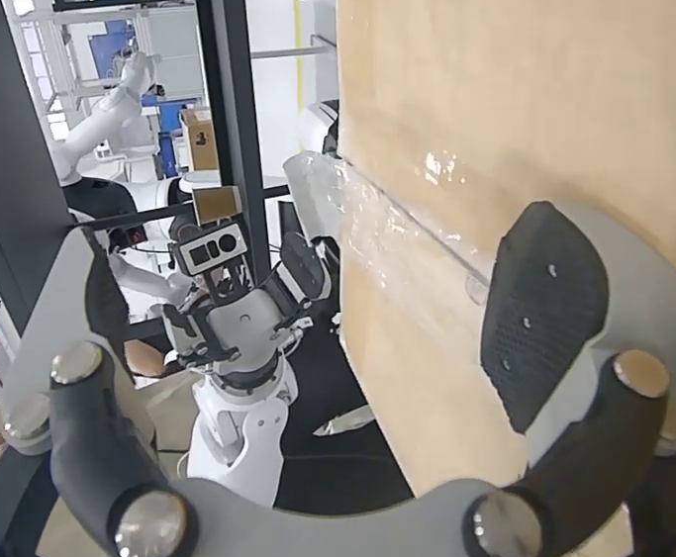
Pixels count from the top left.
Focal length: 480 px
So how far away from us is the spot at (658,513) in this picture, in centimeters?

Somewhere near 7.9cm.

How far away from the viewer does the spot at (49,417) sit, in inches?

Looks like 3.2in.

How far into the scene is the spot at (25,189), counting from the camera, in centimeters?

It's roughly 68.8cm from the lens.

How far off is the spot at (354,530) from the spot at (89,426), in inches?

Roughly 1.6in in a straight line.

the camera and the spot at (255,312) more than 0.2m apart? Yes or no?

Yes.

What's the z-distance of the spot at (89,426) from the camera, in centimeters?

7.6cm, roughly.

